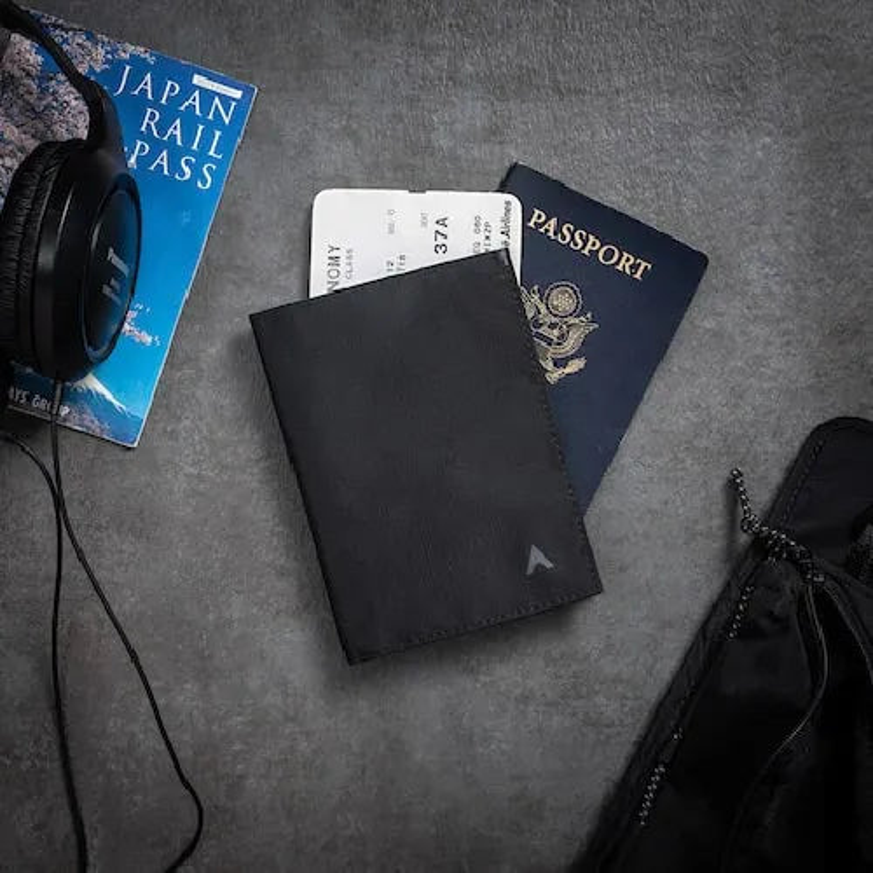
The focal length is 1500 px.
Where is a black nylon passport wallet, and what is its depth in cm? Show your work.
Pixel: (426, 454)
Edge pixels: (374, 283), (475, 625)
Apparent size = √((475 − 374)² + (625 − 283)²) = 357 px
Physical size ≈ 13.8 cm
Distance = focal length × physical size ÷ apparent size = 1500 × 13.8 ÷ 357 = 58.0 cm
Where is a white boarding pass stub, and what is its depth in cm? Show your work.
Pixel: (405, 233)
Edge pixels: (311, 245), (521, 217)
Apparent size = √((521 − 311)² + (245 − 217)²) = 212 px
Physical size ≈ 8.5 cm
Distance = focal length × physical size ÷ apparent size = 1500 × 8.5 ÷ 212 = 60.1 cm
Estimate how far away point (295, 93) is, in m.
0.607
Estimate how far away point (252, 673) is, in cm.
59.1
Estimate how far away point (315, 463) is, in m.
0.581
